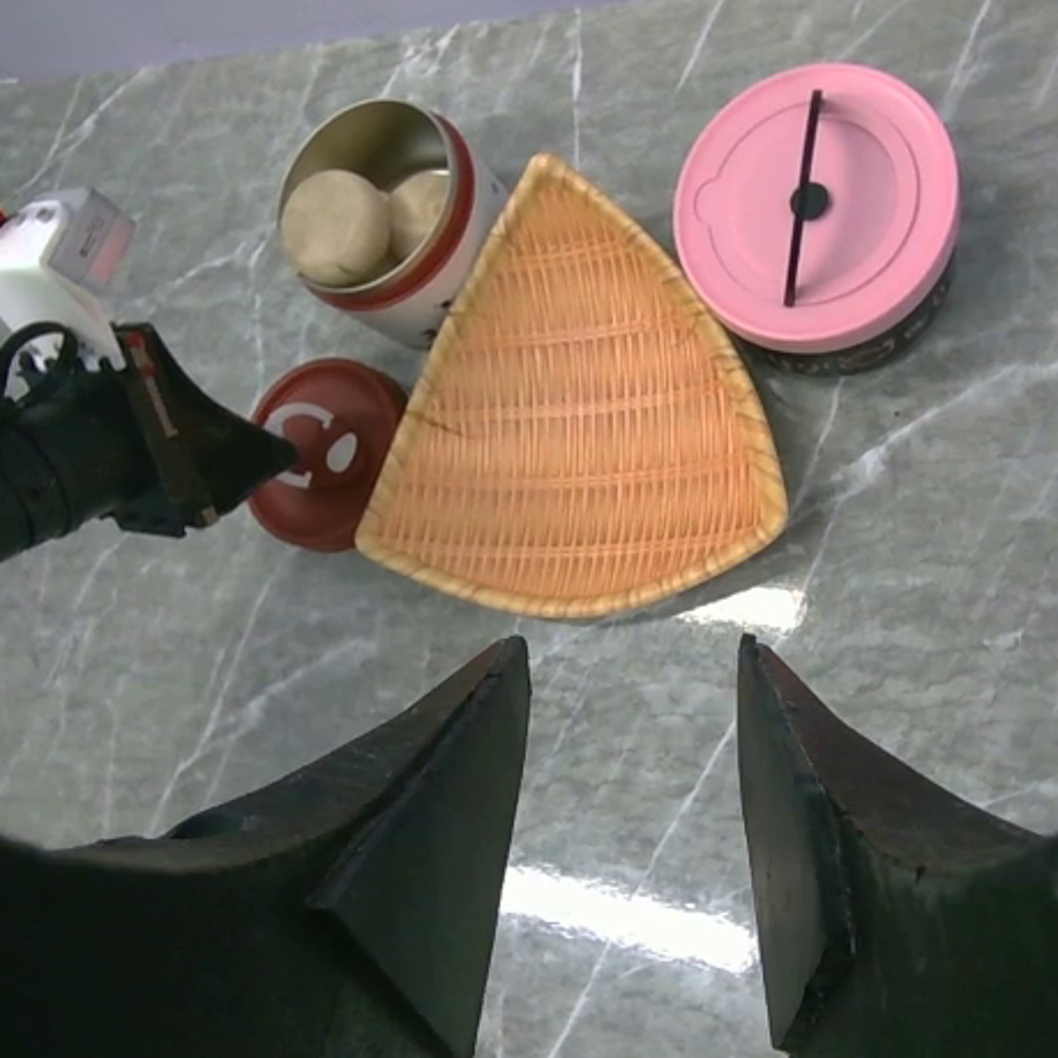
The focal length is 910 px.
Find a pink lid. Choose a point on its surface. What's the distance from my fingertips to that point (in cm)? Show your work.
Where the fingertips would meet: at (627, 661), depth: about 14.9 cm
Pink lid: at (877, 252), depth: about 37.8 cm
Ahead = object depth - fingertip depth = 37.8 - 14.9 = 22.9 cm
Right of the fingertips: about 9.6 cm
Down from the fingertips: about -14.2 cm
Straight-line distance = sqrt(ahead^2 + right^2 + down^2) = sqrt(22.9^2 + 9.6^2 + (-14.2)^2) = 28.6 cm
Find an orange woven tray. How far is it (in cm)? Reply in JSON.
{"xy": [584, 466], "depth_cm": 48.3}
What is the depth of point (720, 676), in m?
0.448
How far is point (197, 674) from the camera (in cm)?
55.6
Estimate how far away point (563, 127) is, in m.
0.530
